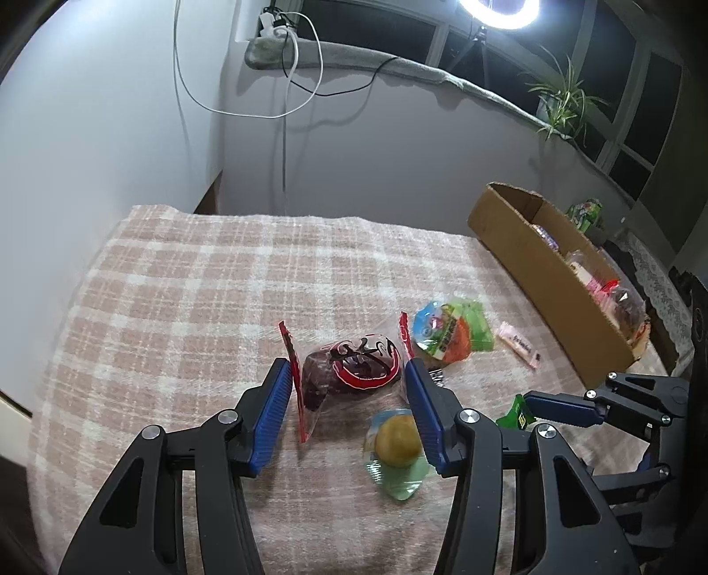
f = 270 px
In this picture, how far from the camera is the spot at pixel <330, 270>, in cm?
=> 20.2 cm
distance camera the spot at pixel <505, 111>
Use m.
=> 0.469 m
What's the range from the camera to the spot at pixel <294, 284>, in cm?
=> 18.6 cm
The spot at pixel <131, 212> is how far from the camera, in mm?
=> 192 mm
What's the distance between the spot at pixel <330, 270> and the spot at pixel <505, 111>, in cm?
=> 63.8 cm
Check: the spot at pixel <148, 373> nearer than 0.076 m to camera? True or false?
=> false
